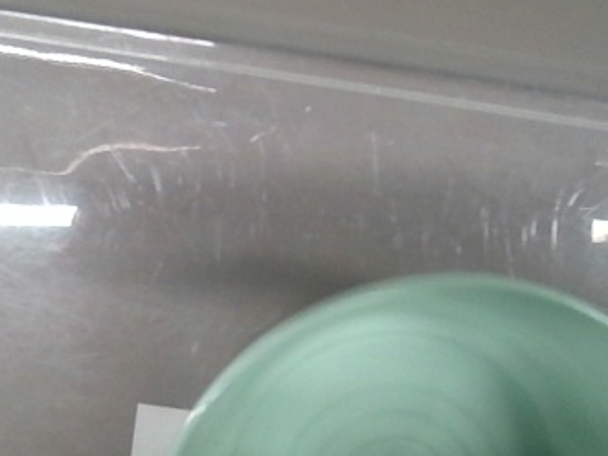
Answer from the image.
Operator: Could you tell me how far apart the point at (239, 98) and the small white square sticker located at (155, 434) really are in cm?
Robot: 8.7cm.
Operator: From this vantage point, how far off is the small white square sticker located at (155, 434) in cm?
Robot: 17.7cm.
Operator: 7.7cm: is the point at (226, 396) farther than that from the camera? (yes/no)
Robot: Yes.
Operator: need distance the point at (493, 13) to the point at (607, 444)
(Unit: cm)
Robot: 10.5cm.
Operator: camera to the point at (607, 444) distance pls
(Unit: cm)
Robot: 17.0cm.
